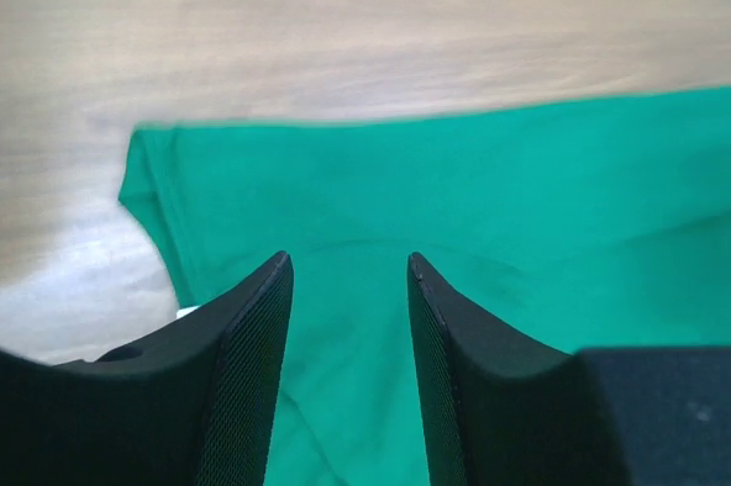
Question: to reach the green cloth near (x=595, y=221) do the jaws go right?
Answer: yes

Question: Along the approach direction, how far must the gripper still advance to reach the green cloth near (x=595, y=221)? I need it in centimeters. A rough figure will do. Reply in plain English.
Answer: The green cloth near (x=595, y=221) is 14 centimeters ahead.

